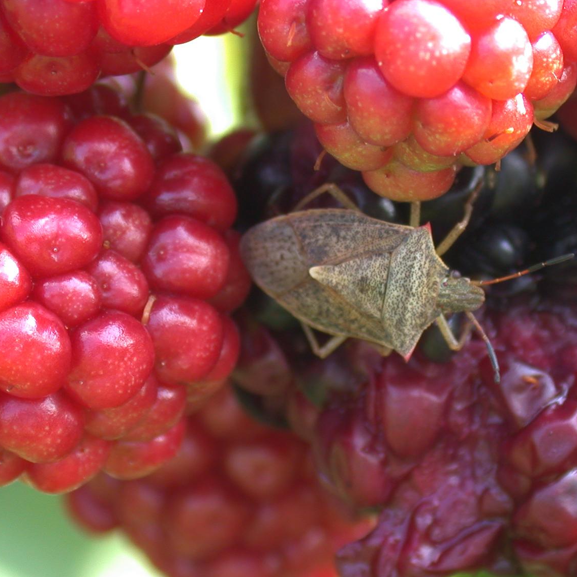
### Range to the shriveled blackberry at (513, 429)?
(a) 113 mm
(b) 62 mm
b

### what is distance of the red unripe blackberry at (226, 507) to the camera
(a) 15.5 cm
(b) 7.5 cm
b

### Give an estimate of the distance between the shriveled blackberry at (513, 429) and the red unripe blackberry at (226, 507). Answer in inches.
0.8 in.

